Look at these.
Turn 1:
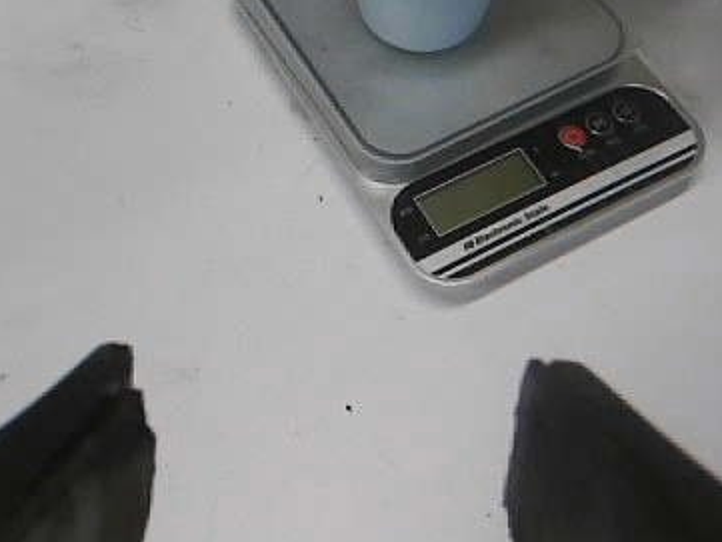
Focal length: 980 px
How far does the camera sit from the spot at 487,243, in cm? approximately 39.9 cm
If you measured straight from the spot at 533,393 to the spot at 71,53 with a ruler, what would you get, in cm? approximately 39.8 cm
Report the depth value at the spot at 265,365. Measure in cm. approximately 39.5 cm
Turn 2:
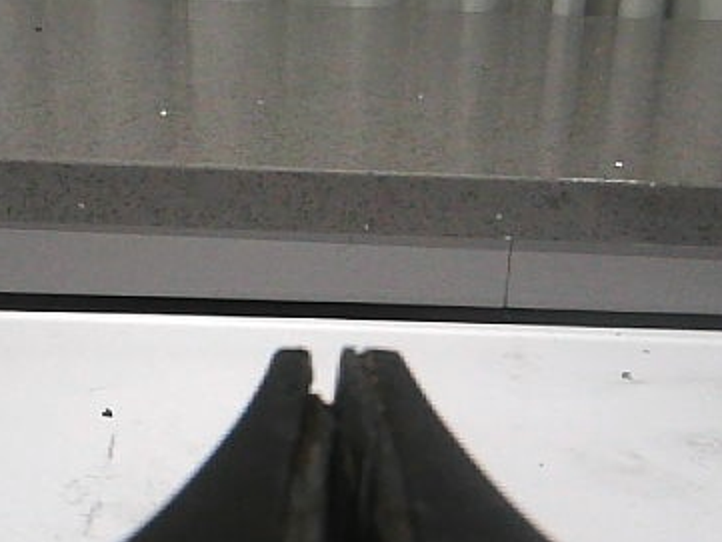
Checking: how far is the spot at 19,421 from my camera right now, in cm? approximately 48.4 cm
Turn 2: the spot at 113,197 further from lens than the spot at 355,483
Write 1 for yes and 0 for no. 1
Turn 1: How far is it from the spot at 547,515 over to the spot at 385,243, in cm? approximately 31.2 cm
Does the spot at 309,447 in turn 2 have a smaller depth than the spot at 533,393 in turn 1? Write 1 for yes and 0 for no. 1
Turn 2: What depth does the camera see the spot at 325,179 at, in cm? approximately 56.7 cm
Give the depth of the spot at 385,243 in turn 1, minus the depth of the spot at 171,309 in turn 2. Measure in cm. -18.3 cm
